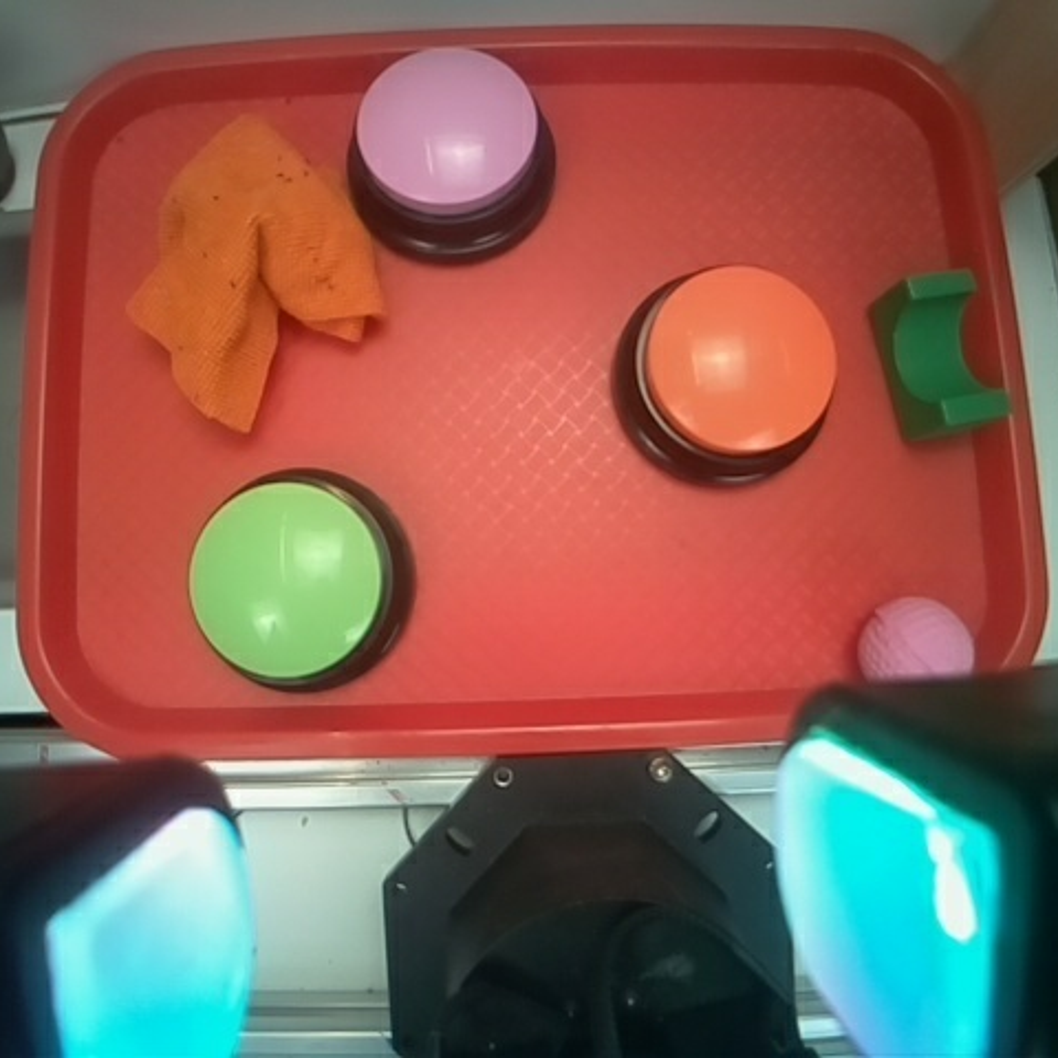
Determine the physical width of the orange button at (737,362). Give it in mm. 74
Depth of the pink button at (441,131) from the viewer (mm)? 282
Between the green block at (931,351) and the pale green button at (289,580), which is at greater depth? green block
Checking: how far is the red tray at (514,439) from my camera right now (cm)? 30.2
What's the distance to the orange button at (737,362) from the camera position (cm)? 27.1
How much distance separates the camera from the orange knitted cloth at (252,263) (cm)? 27.5
